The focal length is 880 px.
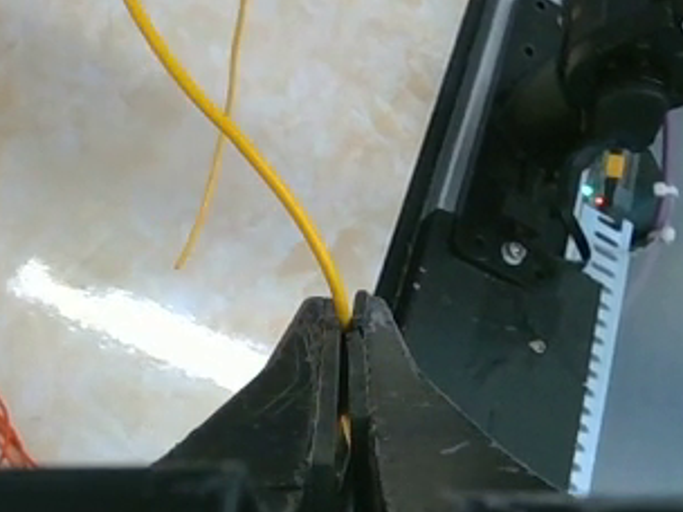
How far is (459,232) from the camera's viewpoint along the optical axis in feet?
1.564

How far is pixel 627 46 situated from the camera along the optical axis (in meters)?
0.394

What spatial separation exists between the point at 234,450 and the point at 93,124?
1.173 feet

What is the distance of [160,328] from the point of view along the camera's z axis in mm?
402

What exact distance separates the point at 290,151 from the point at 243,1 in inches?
3.55

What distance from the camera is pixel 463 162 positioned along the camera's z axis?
1.643 ft

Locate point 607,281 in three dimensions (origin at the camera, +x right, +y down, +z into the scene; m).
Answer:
(0.157, 0.015, 0.520)

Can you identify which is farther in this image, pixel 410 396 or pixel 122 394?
pixel 122 394

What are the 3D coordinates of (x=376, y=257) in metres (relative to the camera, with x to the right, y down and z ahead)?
(0.018, 0.000, 0.462)

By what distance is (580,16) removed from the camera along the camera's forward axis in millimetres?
420

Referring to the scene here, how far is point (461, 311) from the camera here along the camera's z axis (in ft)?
1.541

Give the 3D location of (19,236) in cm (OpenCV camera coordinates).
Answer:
(-14.2, -0.9, 38.6)

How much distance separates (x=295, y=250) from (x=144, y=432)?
116mm

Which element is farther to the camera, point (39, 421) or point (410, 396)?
point (39, 421)

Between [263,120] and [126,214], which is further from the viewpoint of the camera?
[263,120]

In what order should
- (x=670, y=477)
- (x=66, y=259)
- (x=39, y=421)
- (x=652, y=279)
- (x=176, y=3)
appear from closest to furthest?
(x=39, y=421) → (x=66, y=259) → (x=176, y=3) → (x=670, y=477) → (x=652, y=279)

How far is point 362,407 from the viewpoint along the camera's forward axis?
9.7 cm

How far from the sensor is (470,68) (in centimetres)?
52.8

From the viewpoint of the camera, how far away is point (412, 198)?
0.488 m

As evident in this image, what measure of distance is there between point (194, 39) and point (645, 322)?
308 mm

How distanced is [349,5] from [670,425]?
306 millimetres

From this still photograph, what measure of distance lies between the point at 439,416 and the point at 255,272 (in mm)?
341

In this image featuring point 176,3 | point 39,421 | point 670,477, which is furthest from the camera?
point 670,477
